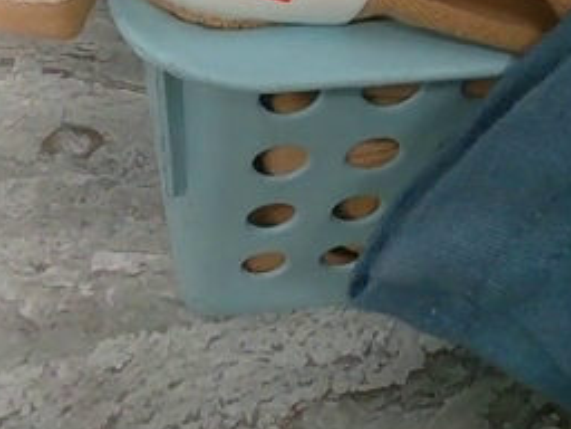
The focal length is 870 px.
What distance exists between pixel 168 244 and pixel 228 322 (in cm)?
2.3

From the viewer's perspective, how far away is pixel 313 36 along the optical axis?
106 mm

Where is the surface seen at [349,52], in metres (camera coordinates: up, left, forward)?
(0.020, -0.008, 0.107)

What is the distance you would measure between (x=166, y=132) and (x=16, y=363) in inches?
2.60

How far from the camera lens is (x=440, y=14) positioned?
0.104 metres

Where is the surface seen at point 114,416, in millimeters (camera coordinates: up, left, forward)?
(-38, 32, 164)

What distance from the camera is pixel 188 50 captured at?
0.105 meters

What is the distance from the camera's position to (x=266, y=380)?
0.172 m

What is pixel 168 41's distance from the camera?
10.5 centimetres

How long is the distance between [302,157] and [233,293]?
0.151 feet

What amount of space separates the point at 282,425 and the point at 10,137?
0.308 feet

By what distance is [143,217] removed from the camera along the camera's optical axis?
19.3 centimetres

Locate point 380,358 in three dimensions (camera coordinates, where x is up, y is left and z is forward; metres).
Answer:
(-0.028, -0.018, 0.177)

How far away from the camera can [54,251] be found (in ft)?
0.608

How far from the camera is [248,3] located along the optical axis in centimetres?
10.1

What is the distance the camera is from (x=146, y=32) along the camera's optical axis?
10.5 centimetres

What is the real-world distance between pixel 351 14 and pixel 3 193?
11.6cm

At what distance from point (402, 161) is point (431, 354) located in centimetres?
5.6
